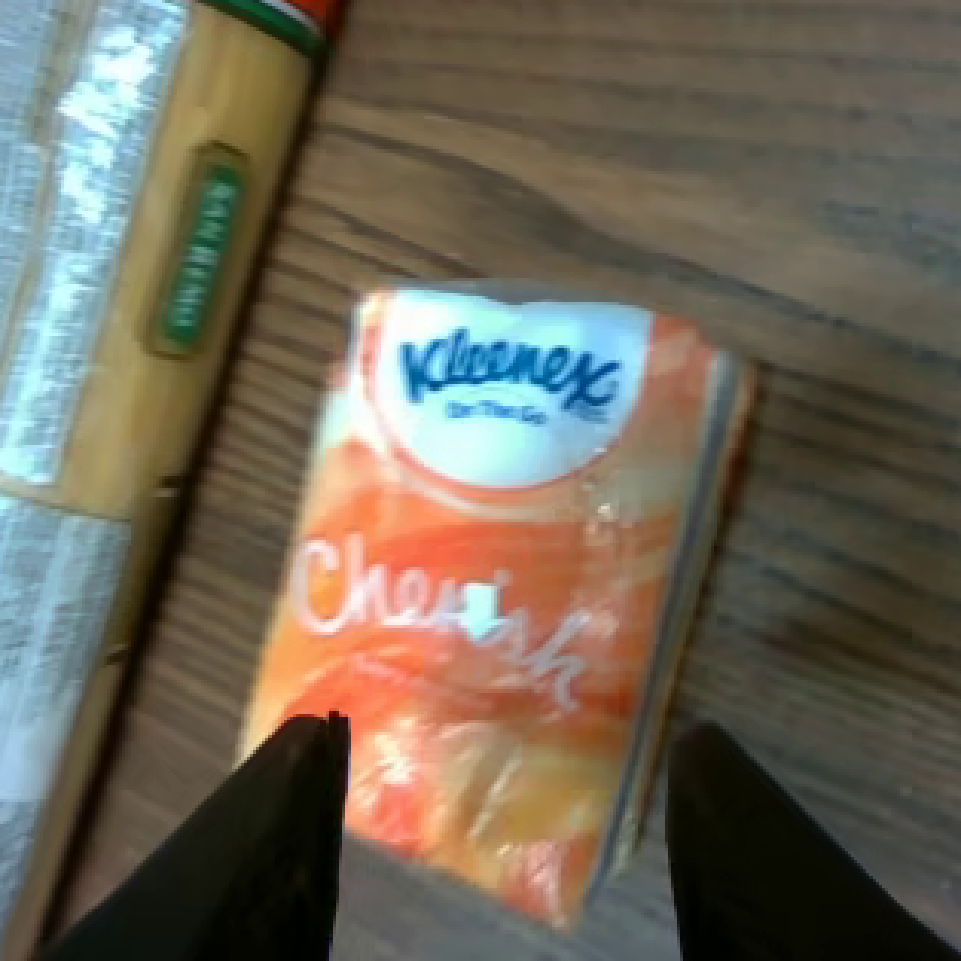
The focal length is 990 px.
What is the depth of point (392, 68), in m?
0.164
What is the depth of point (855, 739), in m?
0.133
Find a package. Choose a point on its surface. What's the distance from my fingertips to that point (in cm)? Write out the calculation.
Where the fingertips would meet: at (510, 771), depth ≈ 9.5 cm
Package: at (532, 422), depth ≈ 11.7 cm
Forward = object depth − fingertip depth = 11.7 − 9.5 = 2.2 cm
Right of the fingertips ≈ 0.3 cm
Down from the fingertips ≈ -3.3 cm
Total distance = √(forward² + right² + down²) = √(2.2² + 0.3² + (-3.3)²) = 4.0 cm
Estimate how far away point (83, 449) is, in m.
0.149
